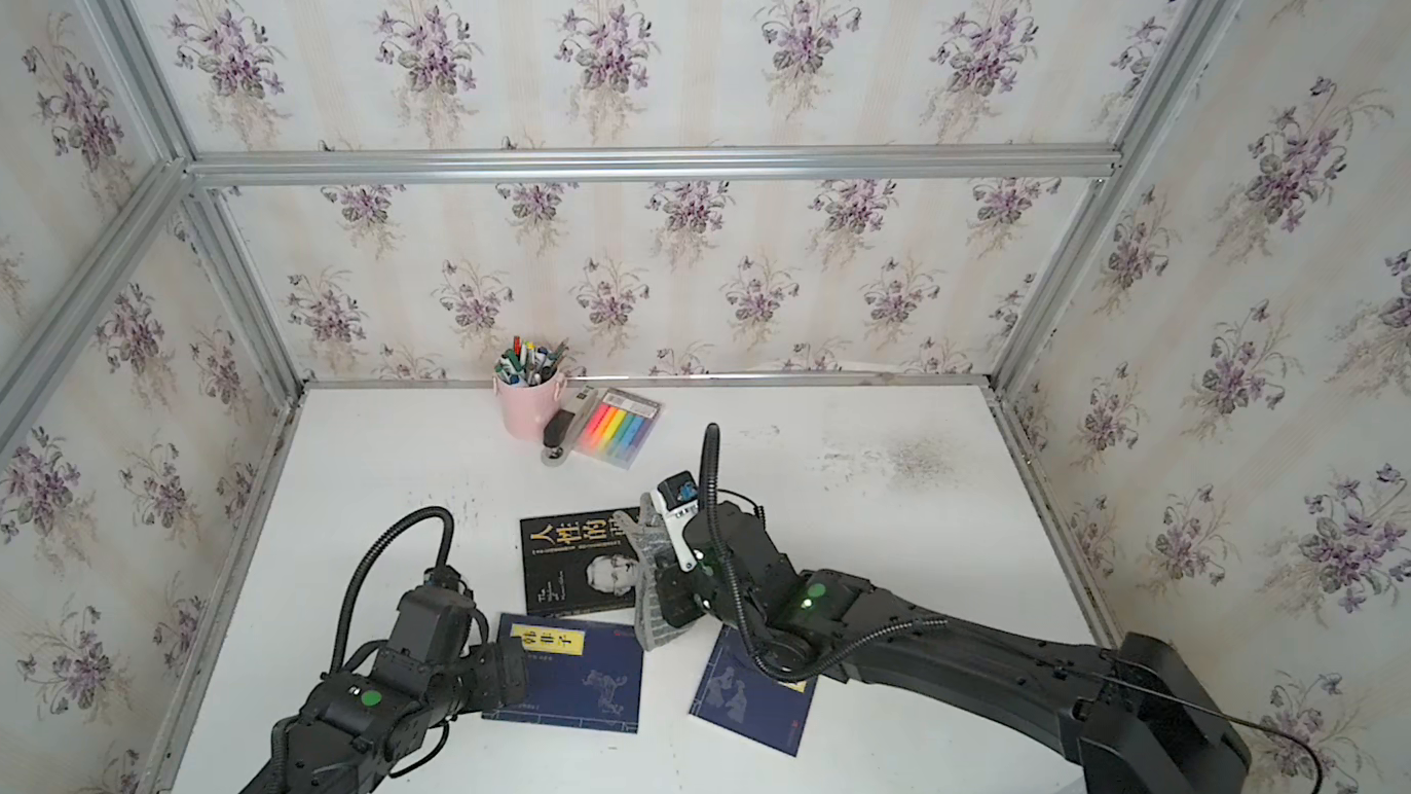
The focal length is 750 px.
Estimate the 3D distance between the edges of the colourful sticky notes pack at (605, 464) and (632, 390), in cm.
13.8
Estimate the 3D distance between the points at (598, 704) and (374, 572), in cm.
36.5
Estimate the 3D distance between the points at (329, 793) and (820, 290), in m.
0.965
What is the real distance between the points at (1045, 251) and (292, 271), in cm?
110.7
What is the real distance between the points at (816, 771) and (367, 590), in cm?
54.1
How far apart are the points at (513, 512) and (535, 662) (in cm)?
23.3
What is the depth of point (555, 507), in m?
1.076
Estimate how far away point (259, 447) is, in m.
1.200
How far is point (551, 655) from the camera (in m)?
0.921
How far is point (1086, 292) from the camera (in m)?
1.083
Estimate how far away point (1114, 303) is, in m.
1.028
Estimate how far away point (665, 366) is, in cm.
127.0
